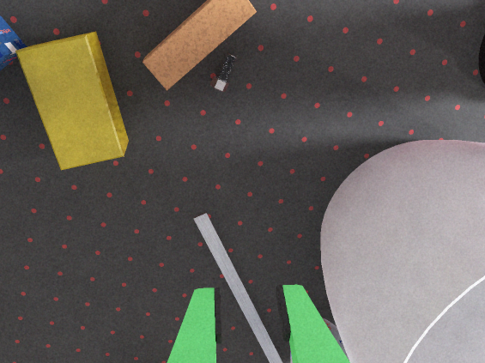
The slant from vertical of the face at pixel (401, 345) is 0 deg.
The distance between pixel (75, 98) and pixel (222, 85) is 12 cm.
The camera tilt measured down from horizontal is 66 deg.
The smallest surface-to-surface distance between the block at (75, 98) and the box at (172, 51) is 3 cm.
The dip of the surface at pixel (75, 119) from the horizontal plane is 0 deg.
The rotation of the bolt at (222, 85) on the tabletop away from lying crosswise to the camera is 63 deg.
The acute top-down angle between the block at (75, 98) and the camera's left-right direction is 80 deg.
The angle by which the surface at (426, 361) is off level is 82 deg.
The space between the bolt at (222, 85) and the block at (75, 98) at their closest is 8 cm.
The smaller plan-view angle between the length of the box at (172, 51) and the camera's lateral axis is 38 deg.
